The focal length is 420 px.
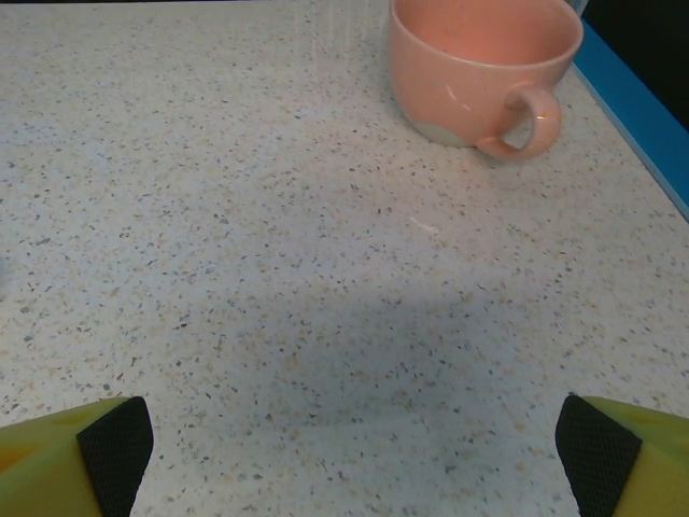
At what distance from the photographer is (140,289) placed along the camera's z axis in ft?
0.735

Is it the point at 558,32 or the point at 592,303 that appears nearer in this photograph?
the point at 592,303

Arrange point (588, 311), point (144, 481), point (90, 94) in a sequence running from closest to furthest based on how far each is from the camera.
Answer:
point (144, 481) < point (588, 311) < point (90, 94)

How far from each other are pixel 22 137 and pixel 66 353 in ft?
0.581

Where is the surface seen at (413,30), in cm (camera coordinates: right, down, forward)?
(4.6, -15.8, 28.5)

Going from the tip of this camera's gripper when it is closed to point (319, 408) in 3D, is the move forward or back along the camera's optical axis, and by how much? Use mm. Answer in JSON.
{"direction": "forward", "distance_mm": 101}

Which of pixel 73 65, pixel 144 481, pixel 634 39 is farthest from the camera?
pixel 634 39

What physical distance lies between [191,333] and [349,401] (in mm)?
86

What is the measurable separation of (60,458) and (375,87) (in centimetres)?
32.8

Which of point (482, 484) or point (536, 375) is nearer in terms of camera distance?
point (482, 484)

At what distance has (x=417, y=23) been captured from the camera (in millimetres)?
284

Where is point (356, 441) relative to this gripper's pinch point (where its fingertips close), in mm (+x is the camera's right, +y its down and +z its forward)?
(3, 44, 93)

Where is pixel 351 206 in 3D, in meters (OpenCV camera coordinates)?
(0.003, -0.035, 0.265)

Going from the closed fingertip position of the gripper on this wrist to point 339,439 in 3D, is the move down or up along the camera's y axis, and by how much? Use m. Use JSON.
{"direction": "down", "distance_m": 0.044}

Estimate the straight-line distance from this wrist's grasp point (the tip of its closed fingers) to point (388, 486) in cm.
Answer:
10.4

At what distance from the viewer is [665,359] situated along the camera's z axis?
0.215 metres

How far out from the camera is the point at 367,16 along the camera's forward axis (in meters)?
0.402

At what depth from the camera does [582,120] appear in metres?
0.327

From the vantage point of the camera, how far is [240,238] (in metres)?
0.246

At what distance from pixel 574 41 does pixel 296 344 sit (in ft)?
0.762

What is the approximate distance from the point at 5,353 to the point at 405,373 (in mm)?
193

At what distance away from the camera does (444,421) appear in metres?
0.193

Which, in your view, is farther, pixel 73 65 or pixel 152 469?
pixel 73 65

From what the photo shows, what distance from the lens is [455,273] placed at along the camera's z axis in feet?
0.786

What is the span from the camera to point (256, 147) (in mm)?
291

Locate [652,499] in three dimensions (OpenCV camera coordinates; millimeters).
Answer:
(48, 37, 65)

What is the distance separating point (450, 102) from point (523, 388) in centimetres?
16.6
